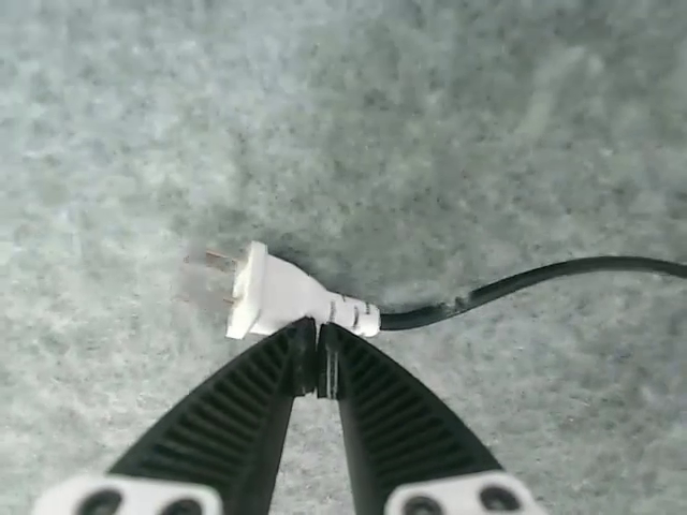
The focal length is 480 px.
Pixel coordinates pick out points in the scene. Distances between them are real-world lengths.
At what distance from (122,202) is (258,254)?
0.121ft

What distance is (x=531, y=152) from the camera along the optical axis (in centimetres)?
11.5

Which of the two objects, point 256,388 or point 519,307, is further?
point 519,307

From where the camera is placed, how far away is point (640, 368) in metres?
0.141

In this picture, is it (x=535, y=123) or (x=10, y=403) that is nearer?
(x=535, y=123)

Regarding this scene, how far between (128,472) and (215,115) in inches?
3.03

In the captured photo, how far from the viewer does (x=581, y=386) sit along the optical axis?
14.4 centimetres

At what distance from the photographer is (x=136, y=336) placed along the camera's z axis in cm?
14.2

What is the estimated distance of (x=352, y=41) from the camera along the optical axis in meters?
0.106

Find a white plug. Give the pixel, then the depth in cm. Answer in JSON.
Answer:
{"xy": [281, 300], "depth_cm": 12.1}

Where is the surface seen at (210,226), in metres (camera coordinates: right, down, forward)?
(-0.037, -0.008, 0.126)

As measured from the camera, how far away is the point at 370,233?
0.125 metres

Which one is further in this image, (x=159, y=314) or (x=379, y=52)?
(x=159, y=314)

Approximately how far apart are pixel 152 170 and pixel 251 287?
0.125 ft

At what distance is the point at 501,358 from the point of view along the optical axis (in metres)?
0.141

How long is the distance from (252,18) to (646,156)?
0.312 ft

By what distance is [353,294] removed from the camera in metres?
0.133

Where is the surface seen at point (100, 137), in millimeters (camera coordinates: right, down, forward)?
(-61, -29, 117)
